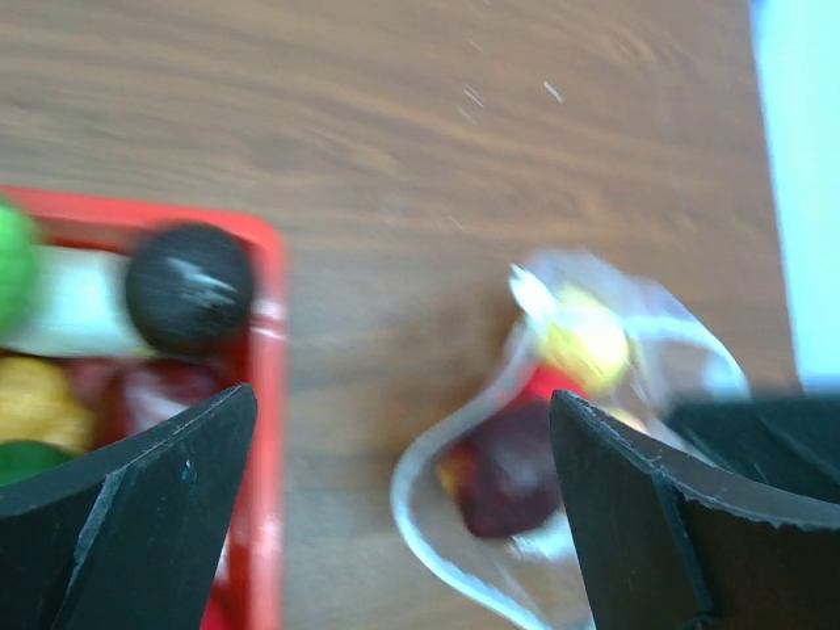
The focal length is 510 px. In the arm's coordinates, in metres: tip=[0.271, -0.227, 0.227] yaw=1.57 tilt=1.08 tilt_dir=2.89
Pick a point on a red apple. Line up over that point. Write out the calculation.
Red apple: pixel (500, 475)
Spot straight below the gripper: (275, 409)
Offset right in the image: about 0.100 m
Offset up in the image: about -0.035 m
Image right, in the arm's axes = (cos(yaw), sin(yaw)) = (cos(1.57), sin(1.57)) = (0.001, 1.000)
Image up, in the arm's axes = (-sin(yaw), cos(yaw)) = (-1.000, 0.001)
Move = offset right * image right + offset up * image up = 0.100 * (0.001, 1.000) + (-0.035) * (-1.000, 0.001) = (0.035, 0.100) m
New position = tip + move = (0.271, -0.227) + (0.035, 0.100) = (0.306, -0.127) m
Distance to move = sqrt(0.035^2 + 0.100^2) = 0.106 m
Lined up already (within 0.02 m)? 0.106 >= 0.02, so no
